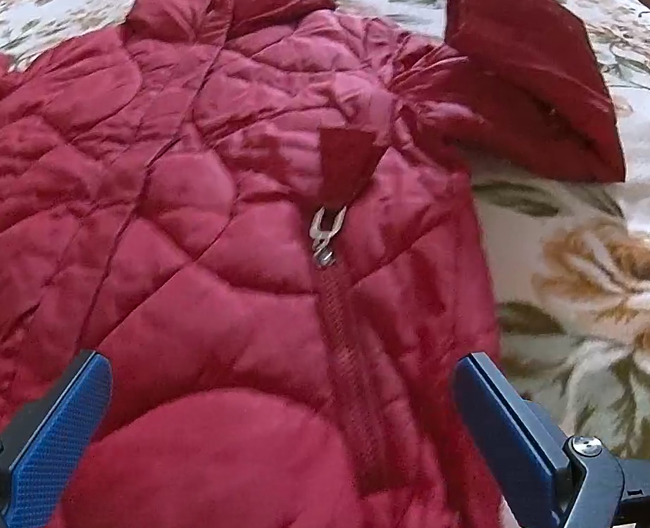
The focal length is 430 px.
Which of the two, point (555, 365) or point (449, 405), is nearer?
point (449, 405)

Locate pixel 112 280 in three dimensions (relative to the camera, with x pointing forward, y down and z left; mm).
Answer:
(219, 11, 116)

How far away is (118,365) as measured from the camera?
0.192 m

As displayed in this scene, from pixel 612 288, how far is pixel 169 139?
332 millimetres

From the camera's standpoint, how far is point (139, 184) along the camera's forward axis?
0.265 metres

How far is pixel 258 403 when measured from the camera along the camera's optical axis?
7.25 inches

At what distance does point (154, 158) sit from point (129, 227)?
6.5 cm

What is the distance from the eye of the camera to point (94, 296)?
0.213m

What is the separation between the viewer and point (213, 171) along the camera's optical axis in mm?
275

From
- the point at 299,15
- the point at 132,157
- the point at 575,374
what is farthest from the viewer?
the point at 299,15

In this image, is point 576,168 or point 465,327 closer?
point 465,327

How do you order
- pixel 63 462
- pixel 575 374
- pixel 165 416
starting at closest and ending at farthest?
pixel 63 462 < pixel 165 416 < pixel 575 374

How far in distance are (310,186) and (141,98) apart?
18.9 cm

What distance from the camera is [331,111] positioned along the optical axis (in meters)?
0.307

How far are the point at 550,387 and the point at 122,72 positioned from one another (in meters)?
0.435

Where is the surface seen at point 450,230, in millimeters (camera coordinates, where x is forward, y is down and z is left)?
(232, -17, -69)

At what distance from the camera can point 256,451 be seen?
0.547 ft

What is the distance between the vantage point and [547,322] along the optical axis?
9.47 inches

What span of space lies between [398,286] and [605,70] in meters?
0.448

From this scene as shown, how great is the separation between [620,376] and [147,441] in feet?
0.843

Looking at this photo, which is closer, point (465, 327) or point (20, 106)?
point (465, 327)

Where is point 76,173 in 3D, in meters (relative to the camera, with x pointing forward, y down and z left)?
(0.271, -0.063, 0.177)

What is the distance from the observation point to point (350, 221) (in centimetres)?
25.2
